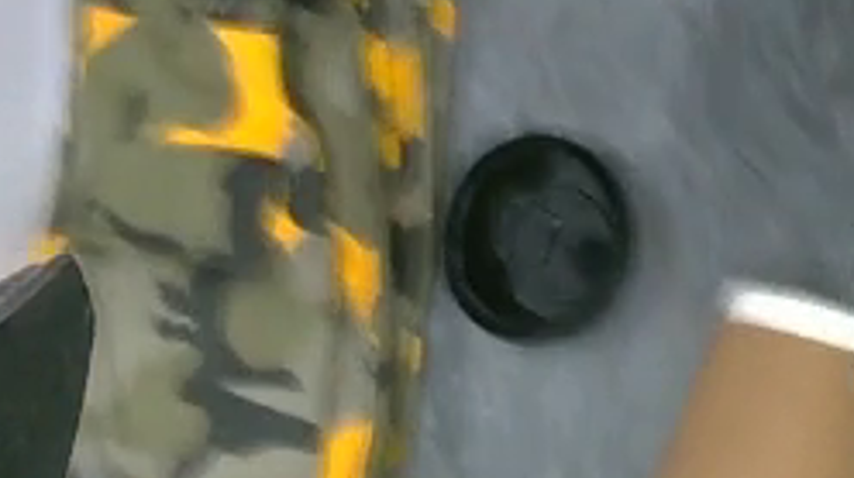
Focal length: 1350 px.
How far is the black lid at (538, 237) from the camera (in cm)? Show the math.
Actual size ≈ 8.5 cm
Edge pixels: (538, 135), (538, 338)
Size in the image = 338 − 135 = 203 px
Distance = focal length × actual size ÷ size in the image = 1350 × 8.5 ÷ 203 = 56.5 cm
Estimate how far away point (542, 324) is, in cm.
55.4
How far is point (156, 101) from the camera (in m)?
0.664
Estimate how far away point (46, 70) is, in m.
0.795
